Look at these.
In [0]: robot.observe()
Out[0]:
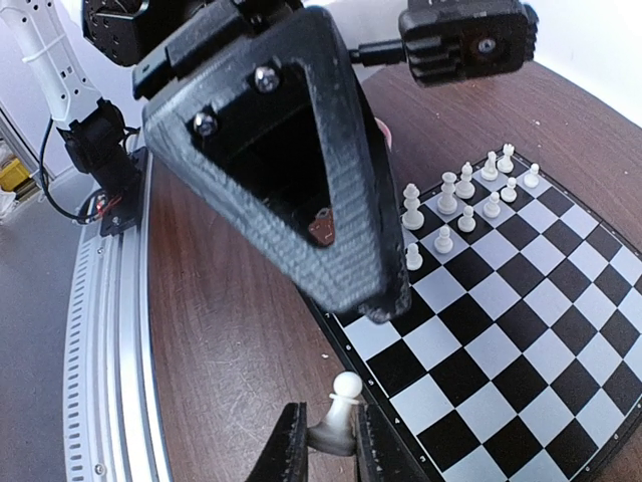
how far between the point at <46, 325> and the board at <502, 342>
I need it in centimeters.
49.6cm
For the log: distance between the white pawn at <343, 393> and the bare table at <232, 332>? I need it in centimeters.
21.5cm
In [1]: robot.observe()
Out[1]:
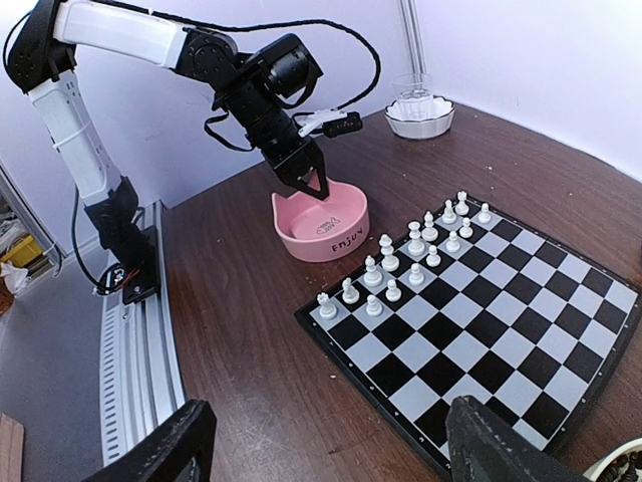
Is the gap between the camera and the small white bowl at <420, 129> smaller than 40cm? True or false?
false
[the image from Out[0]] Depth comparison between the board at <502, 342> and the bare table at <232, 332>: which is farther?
the bare table
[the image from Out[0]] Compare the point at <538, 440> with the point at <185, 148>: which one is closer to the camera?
the point at <185, 148>
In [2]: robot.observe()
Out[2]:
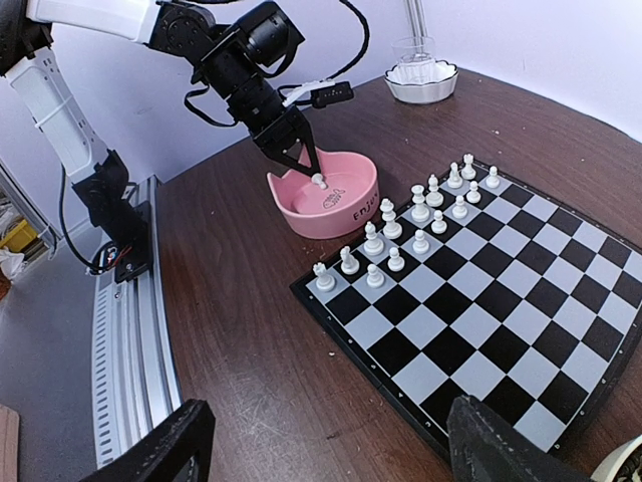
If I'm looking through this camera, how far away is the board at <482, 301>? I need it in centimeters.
26.6cm
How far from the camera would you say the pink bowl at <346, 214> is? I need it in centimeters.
37.8cm
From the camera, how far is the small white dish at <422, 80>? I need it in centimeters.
57.8cm
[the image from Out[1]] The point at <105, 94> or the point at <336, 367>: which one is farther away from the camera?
the point at <105, 94>
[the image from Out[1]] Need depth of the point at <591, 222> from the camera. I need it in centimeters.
35.6cm
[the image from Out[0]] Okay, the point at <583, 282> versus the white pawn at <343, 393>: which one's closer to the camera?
the white pawn at <343, 393>
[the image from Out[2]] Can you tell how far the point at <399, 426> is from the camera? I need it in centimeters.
23.1cm
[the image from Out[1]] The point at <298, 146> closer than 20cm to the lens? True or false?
false
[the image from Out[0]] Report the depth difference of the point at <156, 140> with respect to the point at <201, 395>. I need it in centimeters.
-16.2cm
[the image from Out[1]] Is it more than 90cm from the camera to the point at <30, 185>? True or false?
false
